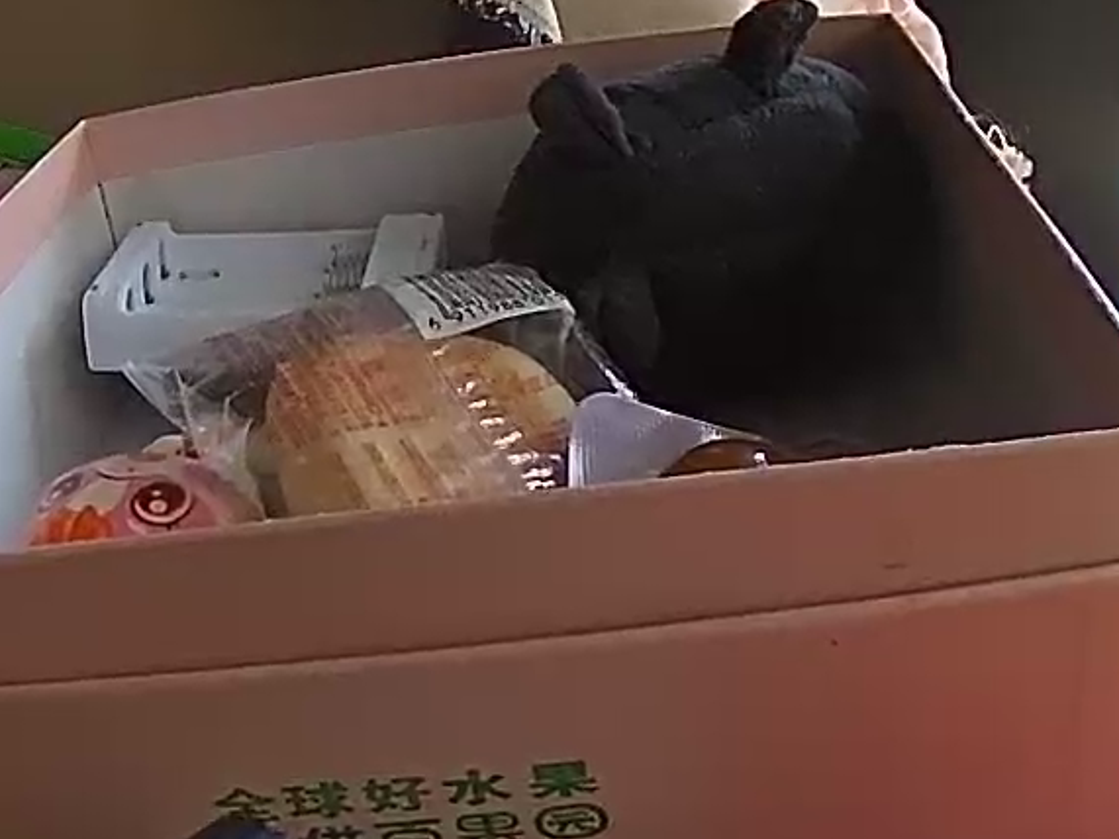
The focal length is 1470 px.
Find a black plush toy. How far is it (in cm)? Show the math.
Pixel: (724, 208)
Edges: (607, 87), (865, 330)
Span in pixels = sqrt((865 - 607)**2 + (330 - 87)**2) = 354 px
Physical span ~ 6.8 cm
Depth = focal length * physical span / span in pixels = 1470 * 6.8 / 354 = 28.2 cm
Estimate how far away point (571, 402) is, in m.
0.237
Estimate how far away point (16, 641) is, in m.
0.157
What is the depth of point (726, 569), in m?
0.162
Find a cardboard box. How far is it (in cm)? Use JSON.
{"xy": [920, 661], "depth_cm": 16.9}
